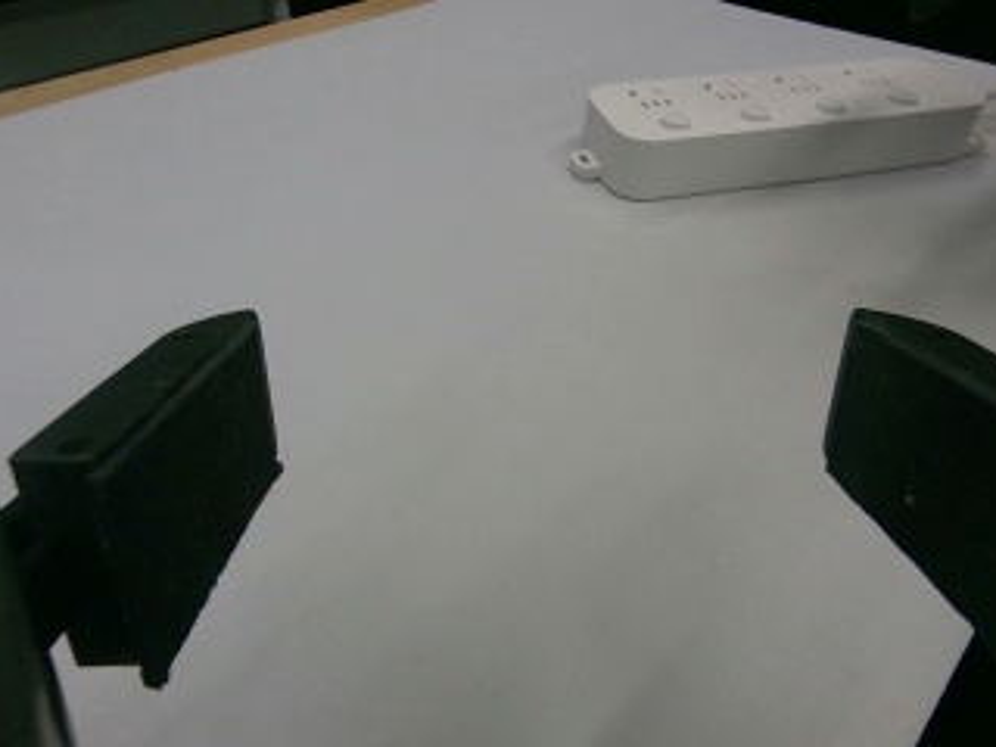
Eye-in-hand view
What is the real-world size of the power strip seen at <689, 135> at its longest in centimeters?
19.9 centimeters
